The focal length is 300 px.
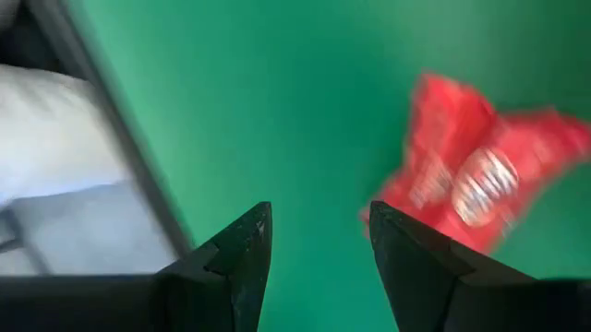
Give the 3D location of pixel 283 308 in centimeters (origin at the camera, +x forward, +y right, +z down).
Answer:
(21.5, -0.7, 10.4)

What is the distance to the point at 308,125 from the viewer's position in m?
0.169

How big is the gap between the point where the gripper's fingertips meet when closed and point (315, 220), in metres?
0.079

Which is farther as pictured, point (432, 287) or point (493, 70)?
point (493, 70)

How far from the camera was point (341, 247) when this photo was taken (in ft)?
0.619

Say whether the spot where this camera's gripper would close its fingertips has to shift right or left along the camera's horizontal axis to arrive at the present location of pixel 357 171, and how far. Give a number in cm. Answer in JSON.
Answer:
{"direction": "right", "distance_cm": 2.6}

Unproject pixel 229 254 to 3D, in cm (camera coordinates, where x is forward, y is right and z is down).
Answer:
(6.6, -1.4, 2.0)

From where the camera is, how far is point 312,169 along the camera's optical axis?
0.177 m

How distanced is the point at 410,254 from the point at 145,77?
0.179 meters

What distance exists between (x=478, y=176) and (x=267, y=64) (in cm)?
11.9

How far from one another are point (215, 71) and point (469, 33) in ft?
0.431

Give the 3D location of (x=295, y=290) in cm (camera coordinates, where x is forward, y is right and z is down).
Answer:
(20.8, 0.1, 8.8)

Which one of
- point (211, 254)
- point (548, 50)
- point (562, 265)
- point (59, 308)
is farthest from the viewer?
point (562, 265)

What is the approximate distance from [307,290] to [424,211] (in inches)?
3.96

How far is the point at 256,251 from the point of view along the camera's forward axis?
0.256ft

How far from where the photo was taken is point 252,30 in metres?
0.160

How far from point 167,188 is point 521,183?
0.203 m

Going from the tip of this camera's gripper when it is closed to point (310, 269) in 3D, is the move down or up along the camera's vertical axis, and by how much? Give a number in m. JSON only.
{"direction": "down", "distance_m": 0.052}

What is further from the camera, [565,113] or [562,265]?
[562,265]

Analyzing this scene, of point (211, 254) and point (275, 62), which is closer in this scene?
point (211, 254)

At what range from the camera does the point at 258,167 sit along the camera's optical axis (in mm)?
185

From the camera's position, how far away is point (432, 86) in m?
0.147

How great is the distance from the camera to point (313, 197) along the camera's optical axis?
182 mm

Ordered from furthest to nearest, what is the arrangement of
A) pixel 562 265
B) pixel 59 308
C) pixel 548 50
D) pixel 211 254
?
pixel 562 265, pixel 548 50, pixel 211 254, pixel 59 308

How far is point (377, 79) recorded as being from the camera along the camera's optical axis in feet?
0.501

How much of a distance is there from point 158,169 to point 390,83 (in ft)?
0.515

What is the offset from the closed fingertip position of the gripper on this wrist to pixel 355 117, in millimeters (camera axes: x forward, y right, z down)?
(52, 23, -44)
